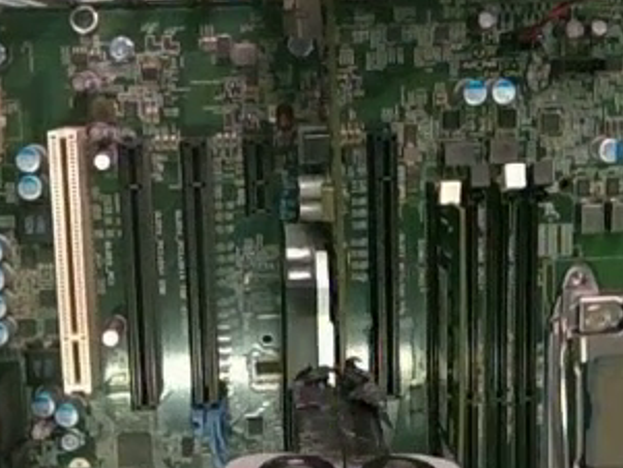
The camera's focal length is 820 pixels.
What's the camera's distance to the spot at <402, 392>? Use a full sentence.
The spot at <402, 392> is at a depth of 28.8 cm.
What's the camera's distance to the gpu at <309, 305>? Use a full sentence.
The gpu at <309, 305> is at a depth of 21.4 cm.
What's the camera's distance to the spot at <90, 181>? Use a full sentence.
The spot at <90, 181> is at a depth of 26.6 cm.
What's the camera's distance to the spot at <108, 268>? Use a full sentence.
The spot at <108, 268> is at a depth of 27.4 cm.
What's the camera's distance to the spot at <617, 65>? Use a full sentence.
The spot at <617, 65> is at a depth of 27.0 cm.
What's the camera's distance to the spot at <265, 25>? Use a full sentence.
The spot at <265, 25> is at a depth of 26.2 cm.
